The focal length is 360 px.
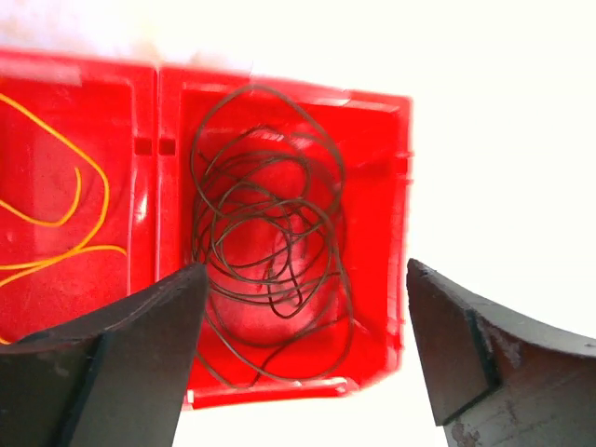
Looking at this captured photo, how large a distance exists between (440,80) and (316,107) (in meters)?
0.149

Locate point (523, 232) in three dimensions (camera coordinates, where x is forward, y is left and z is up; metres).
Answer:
(0.301, -0.184, -0.007)

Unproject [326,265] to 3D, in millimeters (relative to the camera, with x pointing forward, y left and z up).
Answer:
(259, -17, -30)

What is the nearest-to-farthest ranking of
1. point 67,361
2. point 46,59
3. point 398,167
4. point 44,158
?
point 67,361
point 46,59
point 398,167
point 44,158

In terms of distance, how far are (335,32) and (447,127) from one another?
110 millimetres

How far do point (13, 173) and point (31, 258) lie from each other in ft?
0.166

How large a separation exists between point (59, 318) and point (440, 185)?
277mm

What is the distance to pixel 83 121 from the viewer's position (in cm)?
21.6

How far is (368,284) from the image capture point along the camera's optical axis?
0.211 meters

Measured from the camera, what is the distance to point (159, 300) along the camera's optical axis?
10.2 cm

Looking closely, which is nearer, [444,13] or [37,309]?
[37,309]

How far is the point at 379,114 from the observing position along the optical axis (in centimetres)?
18.0

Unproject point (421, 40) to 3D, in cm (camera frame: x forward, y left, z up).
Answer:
(27.0, -8.9, 13.7)

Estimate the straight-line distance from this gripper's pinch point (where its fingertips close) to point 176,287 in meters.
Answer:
0.053

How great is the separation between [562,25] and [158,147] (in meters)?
0.338

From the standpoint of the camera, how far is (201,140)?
9.22 inches

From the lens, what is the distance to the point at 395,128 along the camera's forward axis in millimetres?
183

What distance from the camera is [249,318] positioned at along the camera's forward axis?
250 millimetres

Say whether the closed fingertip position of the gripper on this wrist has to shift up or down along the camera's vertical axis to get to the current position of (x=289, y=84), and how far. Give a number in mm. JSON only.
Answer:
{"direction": "up", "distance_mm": 85}

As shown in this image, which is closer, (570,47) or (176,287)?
(176,287)

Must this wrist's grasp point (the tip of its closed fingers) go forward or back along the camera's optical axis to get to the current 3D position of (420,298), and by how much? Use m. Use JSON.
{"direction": "back", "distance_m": 0.020}

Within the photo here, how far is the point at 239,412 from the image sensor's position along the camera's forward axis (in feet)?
0.830

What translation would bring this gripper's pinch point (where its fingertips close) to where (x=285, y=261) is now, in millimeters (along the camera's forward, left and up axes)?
(105, 13, -7)

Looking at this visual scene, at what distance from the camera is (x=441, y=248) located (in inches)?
11.14

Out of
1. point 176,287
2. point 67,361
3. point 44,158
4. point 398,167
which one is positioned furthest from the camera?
point 44,158

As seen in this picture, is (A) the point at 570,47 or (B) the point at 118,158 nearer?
(B) the point at 118,158

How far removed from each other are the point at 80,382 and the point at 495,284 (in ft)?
1.002
